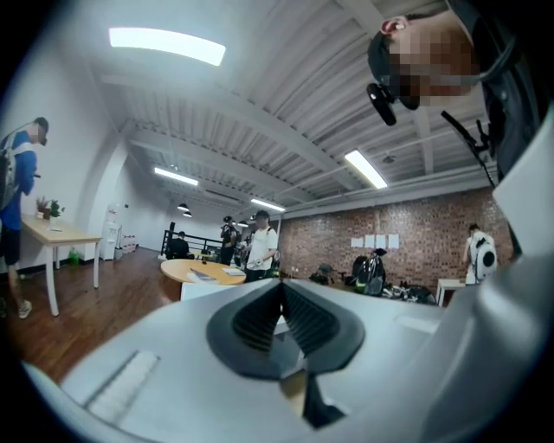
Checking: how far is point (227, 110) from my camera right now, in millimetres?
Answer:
1282
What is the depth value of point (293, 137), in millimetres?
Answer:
1773
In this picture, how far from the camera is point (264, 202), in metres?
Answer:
3.935
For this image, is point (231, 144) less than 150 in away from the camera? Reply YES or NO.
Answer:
YES.
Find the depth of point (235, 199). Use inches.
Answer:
188.3
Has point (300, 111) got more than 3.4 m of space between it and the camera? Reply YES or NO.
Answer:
NO.
